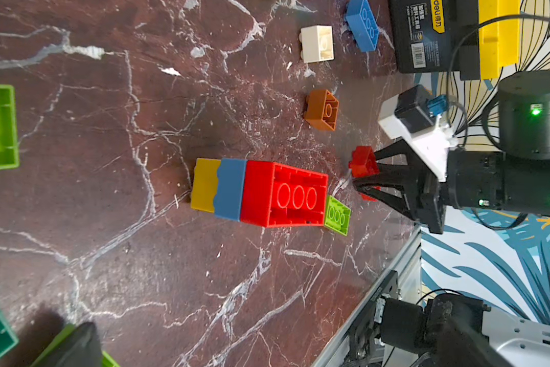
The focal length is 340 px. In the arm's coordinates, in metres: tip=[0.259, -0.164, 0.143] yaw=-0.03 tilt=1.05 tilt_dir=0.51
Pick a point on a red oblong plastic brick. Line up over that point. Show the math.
Red oblong plastic brick: at (285, 194)
Going straight down, the gripper lands at: (52, 251)
Error right in the picture ~ 0.086 m
Error up in the picture ~ 0.021 m
Picture right, in the arm's axes = (cos(yaw), sin(yaw)) = (cos(-0.03), sin(-0.03)) = (1.000, -0.030)
Picture up, in the arm's axes = (-sin(yaw), cos(yaw)) = (0.030, 1.000)
Move = error right * picture right + error up * picture up = 0.086 * (1.000, -0.030) + 0.021 * (0.030, 1.000) = (0.087, 0.018) m
Target = tip + move = (0.259, -0.164) + (0.087, 0.018) = (0.346, -0.146) m
Length of the move = sqrt(0.087**2 + 0.018**2) = 0.089 m
Already lined up (within 0.02 m)? 0.089 >= 0.02, so no
